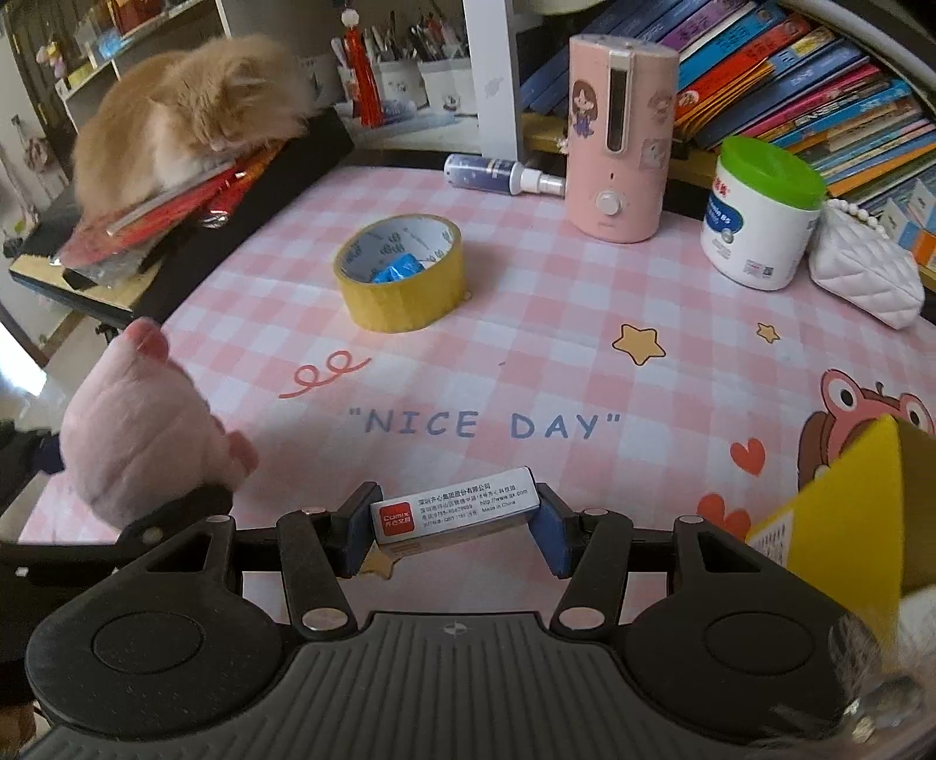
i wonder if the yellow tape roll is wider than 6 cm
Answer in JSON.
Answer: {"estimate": true}
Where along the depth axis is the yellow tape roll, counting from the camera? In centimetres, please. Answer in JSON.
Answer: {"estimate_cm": 27.0}
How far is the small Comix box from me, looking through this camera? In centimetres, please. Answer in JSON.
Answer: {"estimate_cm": 12.2}
